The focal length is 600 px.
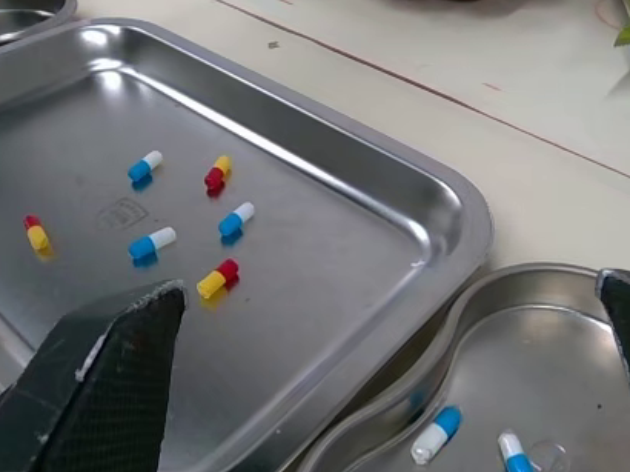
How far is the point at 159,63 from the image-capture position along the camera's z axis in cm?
37.8

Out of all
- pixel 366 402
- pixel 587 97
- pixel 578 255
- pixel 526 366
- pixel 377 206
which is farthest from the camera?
pixel 587 97

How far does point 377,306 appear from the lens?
250 mm

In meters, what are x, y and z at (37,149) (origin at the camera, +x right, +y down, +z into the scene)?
(-0.151, -0.047, 0.333)

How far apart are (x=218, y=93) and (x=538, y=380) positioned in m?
0.236

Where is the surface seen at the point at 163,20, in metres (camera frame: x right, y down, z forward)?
(-0.110, -0.157, 0.445)

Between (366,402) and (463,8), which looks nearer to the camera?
(366,402)

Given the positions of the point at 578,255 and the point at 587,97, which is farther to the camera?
the point at 587,97

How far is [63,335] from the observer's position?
73 millimetres

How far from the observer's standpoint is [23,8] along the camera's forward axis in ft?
1.477

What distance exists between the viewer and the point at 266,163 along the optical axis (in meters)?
0.322

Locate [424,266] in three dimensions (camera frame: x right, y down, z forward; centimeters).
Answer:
(4.9, 1.4, 26.3)

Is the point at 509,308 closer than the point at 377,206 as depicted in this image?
Yes

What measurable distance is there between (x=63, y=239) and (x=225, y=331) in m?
0.097

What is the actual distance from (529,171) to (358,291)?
4.89 inches

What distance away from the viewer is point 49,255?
0.273 meters

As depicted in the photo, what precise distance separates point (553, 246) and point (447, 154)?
0.081 m

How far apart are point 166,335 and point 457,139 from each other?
27.4cm

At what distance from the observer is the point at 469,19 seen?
1.469ft

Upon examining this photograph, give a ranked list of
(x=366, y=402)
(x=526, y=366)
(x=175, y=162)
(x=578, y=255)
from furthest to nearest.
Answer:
(x=175, y=162), (x=578, y=255), (x=526, y=366), (x=366, y=402)

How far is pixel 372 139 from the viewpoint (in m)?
0.298

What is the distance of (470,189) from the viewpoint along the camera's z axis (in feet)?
0.878

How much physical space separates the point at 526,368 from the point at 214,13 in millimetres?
353
